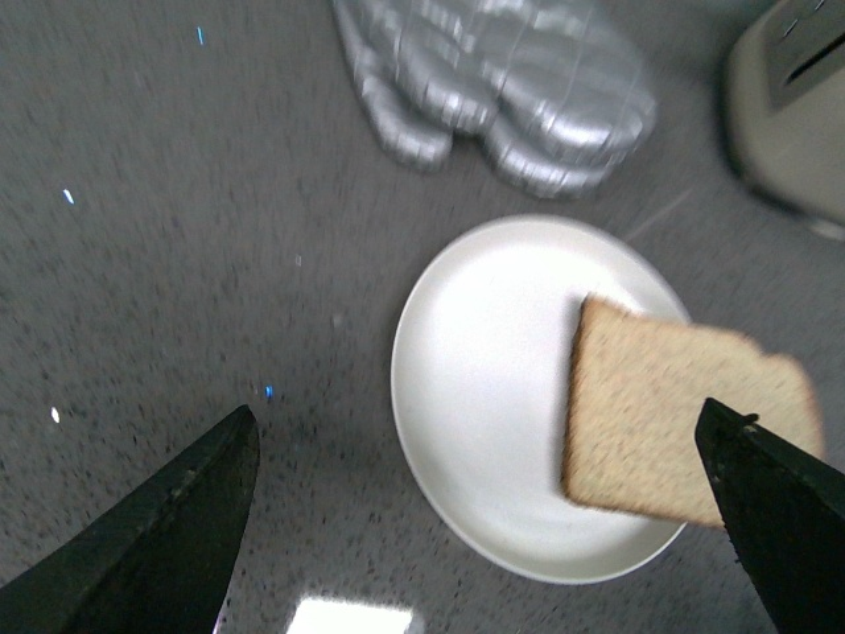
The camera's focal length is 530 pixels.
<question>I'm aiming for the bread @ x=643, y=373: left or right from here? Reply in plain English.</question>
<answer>To center on the bread @ x=643, y=373, the arm must translate right.</answer>
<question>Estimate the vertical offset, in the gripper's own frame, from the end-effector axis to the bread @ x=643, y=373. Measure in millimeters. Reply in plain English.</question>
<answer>In gripper coordinates, the vertical correction needed to align with the bread @ x=643, y=373 is 99 mm down.</answer>
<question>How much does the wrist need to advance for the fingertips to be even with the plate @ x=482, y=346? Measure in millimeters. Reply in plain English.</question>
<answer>The approach depth from the fingertips to the plate @ x=482, y=346 is about 161 mm.</answer>
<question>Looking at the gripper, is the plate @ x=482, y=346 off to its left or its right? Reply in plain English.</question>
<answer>The side of the gripper that the plate @ x=482, y=346 is on is the right.</answer>
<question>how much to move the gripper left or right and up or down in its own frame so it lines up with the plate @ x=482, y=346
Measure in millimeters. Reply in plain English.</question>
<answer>To line the gripper up with the plate @ x=482, y=346 in its own frame, it should move 22 mm right and 85 mm down.</answer>
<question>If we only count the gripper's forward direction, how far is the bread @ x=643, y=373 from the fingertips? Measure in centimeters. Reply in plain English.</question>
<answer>The gripper's remaining advance to be level with the bread @ x=643, y=373 is 15.6 cm.</answer>
